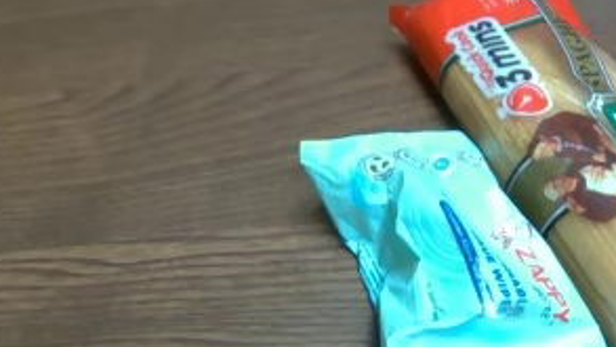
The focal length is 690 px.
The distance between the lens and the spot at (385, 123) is 363 mm.
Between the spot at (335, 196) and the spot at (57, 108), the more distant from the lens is the spot at (57, 108).
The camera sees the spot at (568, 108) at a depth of 310 mm.
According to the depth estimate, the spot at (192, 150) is 348 mm from the camera.
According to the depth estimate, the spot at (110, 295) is 279 mm from the camera.
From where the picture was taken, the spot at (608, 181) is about 279 mm away.
